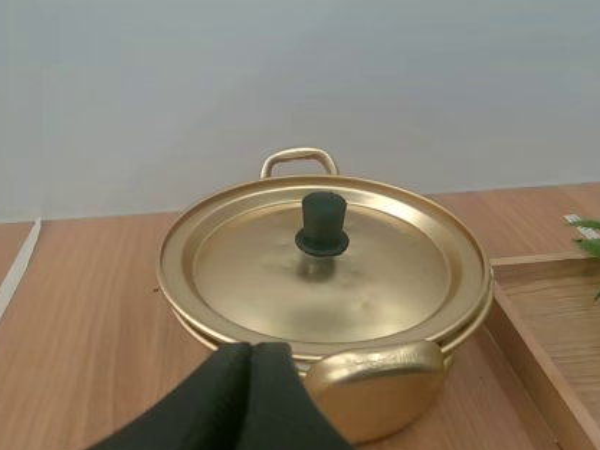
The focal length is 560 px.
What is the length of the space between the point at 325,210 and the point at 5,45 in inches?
11.72

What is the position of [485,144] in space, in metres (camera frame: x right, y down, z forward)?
(0.169, -0.073, 0.503)

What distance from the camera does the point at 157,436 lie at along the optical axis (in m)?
0.076

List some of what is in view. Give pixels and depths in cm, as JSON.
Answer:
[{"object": "gold pot", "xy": [327, 299], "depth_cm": 25.9}]

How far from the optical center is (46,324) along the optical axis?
1.205 feet

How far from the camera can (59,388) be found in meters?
0.316

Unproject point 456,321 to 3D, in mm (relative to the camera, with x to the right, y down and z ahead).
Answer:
(68, 42, 242)

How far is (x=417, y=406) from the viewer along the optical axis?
0.881 ft

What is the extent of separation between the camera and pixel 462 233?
1.027 ft

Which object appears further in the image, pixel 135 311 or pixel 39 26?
pixel 39 26

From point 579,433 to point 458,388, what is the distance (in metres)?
0.068

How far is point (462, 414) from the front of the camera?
0.292m

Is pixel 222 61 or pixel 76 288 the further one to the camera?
pixel 222 61

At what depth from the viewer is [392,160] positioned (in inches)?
19.73

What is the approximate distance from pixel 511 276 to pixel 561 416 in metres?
0.123

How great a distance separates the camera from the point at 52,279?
41.1cm

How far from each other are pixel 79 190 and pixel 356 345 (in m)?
0.337

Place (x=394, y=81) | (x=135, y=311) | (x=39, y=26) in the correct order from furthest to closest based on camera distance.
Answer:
(x=394, y=81) > (x=39, y=26) > (x=135, y=311)
